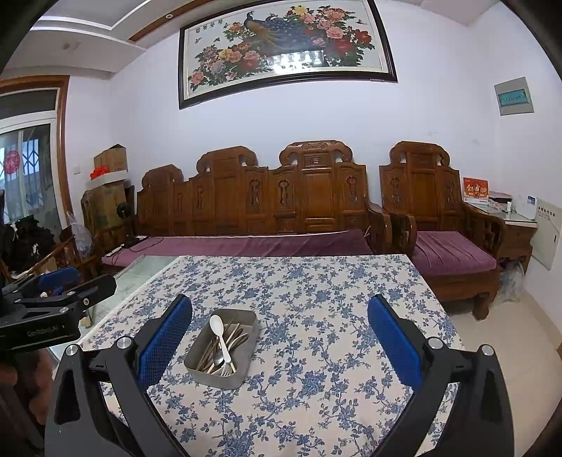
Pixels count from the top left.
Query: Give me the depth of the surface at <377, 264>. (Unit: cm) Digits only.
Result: 77.3
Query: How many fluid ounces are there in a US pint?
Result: 16 US fluid ounces
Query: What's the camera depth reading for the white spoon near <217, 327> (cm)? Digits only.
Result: 48.3
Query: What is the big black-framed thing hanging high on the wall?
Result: It is a picture of a peacock among colourful flowers.
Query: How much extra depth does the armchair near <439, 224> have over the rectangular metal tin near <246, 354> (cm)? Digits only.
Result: 85.2
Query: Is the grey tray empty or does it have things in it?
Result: The tray has cutlery and other utensils in it.
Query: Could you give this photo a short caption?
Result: A gripper reaches over a flower-patterned tabletop in a living room with carved wooden furniture.
